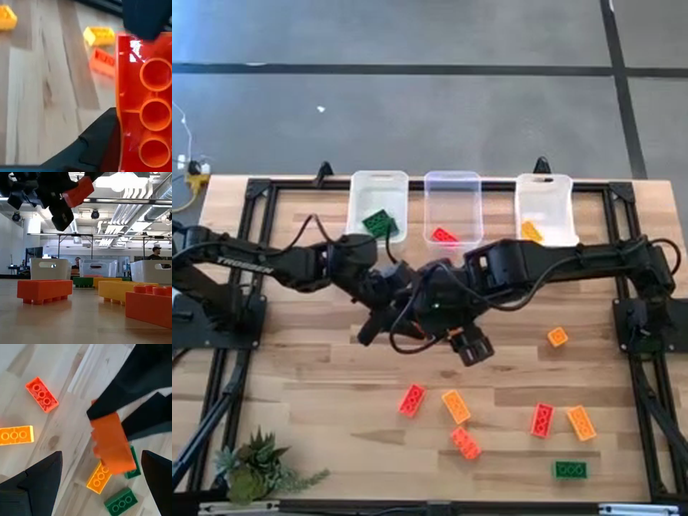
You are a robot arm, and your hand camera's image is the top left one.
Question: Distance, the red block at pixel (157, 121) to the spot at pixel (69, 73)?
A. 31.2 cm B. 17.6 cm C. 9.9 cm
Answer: A. 31.2 cm

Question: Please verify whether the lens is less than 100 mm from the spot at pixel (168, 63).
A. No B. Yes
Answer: B. Yes

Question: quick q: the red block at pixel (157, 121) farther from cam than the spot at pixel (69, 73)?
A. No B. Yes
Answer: A. No

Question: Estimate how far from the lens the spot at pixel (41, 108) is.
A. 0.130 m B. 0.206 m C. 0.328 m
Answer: C. 0.328 m

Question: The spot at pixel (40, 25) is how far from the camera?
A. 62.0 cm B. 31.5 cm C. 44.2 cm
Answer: C. 44.2 cm

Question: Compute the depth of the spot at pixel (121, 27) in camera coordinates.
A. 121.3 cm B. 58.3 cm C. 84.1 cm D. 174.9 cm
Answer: B. 58.3 cm

